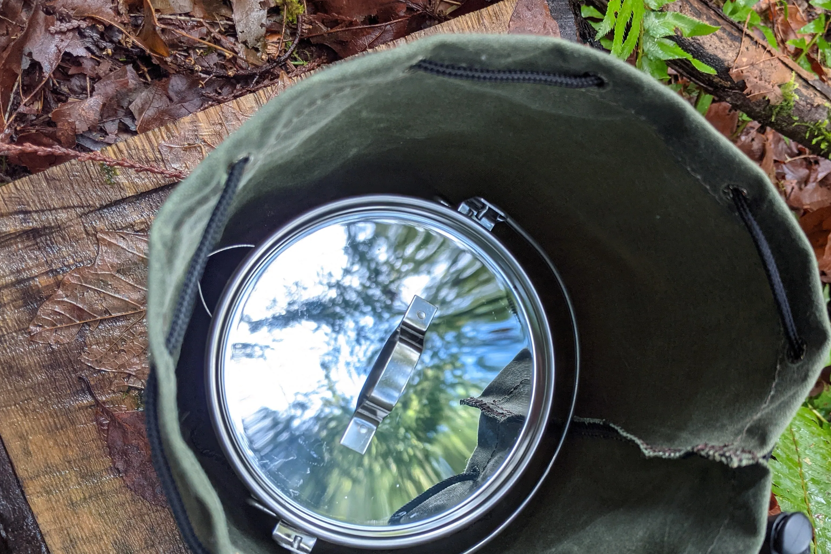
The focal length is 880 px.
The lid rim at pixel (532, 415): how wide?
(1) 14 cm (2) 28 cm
1
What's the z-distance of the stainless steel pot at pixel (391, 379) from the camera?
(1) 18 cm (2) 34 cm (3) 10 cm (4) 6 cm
2
